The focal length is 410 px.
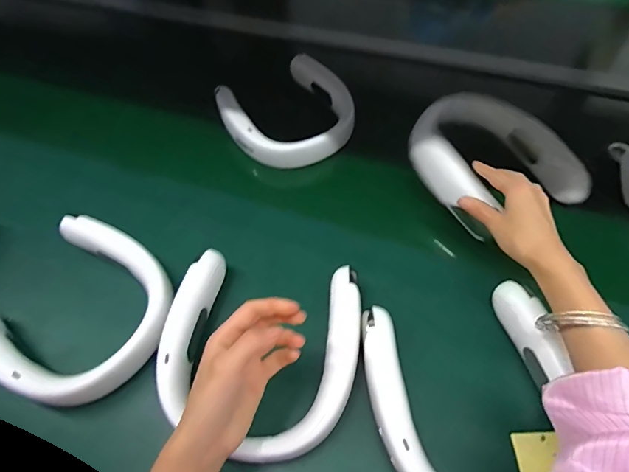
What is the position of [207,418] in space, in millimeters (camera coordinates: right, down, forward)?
(-78, 134, 303)

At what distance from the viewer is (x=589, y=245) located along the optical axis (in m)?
0.643

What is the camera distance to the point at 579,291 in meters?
0.343

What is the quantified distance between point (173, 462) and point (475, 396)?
0.289 metres

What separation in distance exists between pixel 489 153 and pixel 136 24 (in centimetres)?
110.8

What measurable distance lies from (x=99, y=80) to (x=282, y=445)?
1390 millimetres

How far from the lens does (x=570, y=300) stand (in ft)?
1.128

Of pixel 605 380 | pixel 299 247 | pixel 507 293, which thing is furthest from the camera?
pixel 299 247

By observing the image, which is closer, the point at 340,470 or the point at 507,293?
the point at 340,470

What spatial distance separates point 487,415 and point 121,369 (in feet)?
1.204

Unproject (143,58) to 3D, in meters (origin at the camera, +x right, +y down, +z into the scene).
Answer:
(-0.536, -0.557, 1.293)

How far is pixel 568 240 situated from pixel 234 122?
556 mm

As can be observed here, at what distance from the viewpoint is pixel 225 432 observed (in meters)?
0.313

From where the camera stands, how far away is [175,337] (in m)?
0.413

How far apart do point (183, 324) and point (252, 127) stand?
0.307 meters

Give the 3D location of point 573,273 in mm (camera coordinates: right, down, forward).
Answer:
(220, 31, 351)

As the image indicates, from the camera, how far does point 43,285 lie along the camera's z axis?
52.2 cm

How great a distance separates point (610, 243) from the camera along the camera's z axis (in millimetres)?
620

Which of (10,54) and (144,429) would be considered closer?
(144,429)

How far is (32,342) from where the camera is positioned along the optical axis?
1.530ft

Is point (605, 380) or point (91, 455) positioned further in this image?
point (91, 455)

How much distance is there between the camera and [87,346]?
1.500 ft

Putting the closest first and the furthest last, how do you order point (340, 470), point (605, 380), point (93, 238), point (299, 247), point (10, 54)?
point (605, 380) < point (340, 470) < point (93, 238) < point (299, 247) < point (10, 54)
